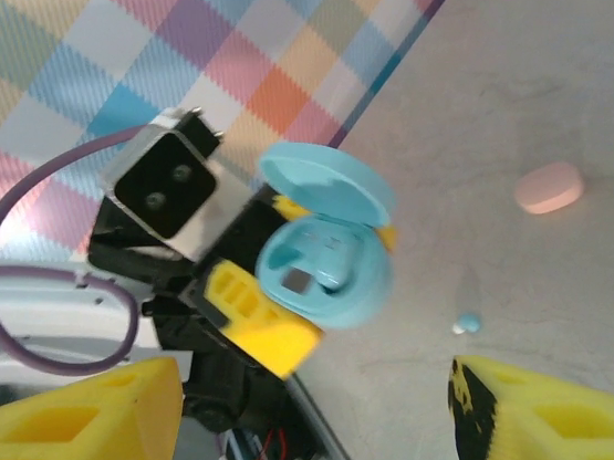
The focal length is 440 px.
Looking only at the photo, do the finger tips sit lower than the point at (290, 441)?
no
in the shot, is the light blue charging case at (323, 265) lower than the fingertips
no
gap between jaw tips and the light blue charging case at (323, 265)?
59 mm
